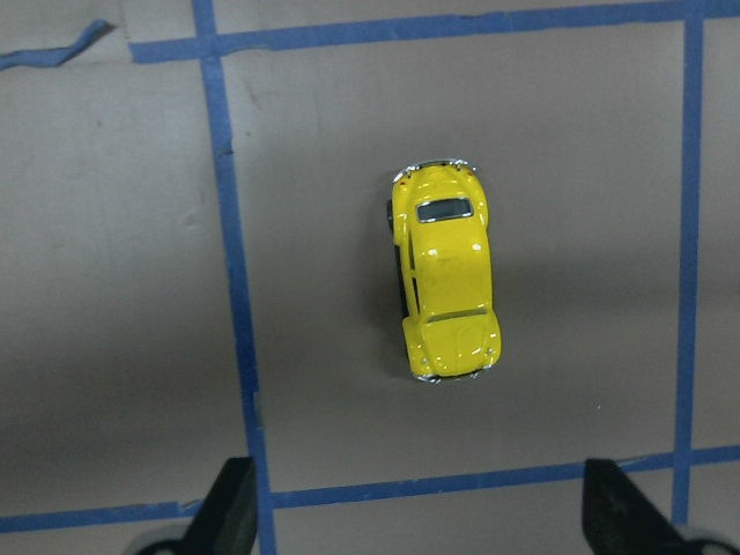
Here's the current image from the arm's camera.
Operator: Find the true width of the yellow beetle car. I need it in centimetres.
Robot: roughly 4.4 centimetres
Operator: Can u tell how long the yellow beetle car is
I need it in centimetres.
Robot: roughly 10.9 centimetres
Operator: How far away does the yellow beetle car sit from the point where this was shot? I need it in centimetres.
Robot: roughly 24.7 centimetres
